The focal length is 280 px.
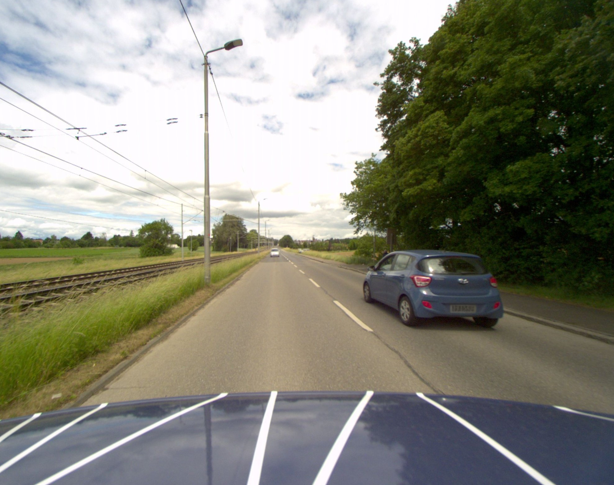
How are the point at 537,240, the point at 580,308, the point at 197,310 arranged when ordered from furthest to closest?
the point at 537,240 > the point at 580,308 > the point at 197,310

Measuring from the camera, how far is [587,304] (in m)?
9.31

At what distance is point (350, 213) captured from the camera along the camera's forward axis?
77.6 ft

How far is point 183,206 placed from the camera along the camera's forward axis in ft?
135

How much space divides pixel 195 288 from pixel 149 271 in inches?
536

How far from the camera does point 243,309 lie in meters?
7.81

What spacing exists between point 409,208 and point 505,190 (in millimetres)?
8078

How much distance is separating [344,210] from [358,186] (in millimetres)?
2602

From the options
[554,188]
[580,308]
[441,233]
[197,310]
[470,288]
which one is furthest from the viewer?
[441,233]

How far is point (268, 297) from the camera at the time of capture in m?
9.60

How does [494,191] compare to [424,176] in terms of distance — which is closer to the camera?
[494,191]

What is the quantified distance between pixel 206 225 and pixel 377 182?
15541 millimetres

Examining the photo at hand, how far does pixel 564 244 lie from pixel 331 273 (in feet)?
35.8

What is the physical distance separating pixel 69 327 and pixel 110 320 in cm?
140

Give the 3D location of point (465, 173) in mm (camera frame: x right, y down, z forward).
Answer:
(5318, -2353, 10548)

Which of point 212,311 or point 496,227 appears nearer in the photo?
point 212,311

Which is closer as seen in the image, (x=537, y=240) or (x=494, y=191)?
(x=494, y=191)

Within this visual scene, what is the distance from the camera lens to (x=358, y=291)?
36.5 ft

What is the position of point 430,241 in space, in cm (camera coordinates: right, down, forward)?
(887, -6, 2211)

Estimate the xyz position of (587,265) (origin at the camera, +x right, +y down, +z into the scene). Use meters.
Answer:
(8.65, 0.75, 9.99)

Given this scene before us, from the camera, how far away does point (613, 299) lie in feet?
32.3

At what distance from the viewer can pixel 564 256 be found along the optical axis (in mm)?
10571

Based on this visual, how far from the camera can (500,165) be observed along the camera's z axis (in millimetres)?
11792
